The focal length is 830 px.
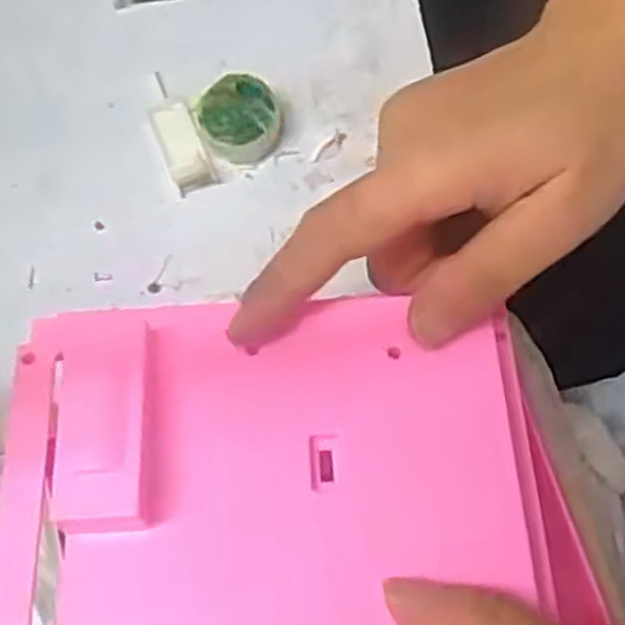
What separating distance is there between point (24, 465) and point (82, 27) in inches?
8.77

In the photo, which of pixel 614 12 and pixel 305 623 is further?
pixel 614 12

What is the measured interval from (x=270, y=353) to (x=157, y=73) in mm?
169

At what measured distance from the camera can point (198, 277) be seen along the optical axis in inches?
13.57

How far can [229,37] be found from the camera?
0.374 metres

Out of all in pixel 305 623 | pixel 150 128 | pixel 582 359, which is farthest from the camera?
pixel 582 359

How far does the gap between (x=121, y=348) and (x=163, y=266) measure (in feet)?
0.329

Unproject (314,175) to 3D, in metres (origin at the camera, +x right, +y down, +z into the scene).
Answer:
(0.001, -0.058, 0.355)

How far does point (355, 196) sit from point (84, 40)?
7.67 inches

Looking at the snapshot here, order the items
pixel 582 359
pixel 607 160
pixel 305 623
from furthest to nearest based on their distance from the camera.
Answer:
pixel 582 359 > pixel 607 160 > pixel 305 623

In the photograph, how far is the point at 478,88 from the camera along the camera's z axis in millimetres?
255

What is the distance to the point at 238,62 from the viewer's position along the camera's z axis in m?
0.371

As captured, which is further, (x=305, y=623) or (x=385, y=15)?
(x=385, y=15)

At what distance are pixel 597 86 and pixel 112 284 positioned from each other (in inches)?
7.79

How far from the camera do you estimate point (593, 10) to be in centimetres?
26.8

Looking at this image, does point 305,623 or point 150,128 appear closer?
point 305,623

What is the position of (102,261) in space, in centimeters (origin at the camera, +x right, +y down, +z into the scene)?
(-8.6, -2.1, 34.5)

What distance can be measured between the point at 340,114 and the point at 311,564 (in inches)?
8.03

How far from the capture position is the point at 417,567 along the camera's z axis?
229 mm

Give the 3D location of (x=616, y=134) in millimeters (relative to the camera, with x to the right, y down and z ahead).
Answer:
(90, -52, 247)

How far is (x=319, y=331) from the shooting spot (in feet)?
0.856

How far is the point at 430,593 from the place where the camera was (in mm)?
211

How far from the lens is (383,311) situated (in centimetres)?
26.5
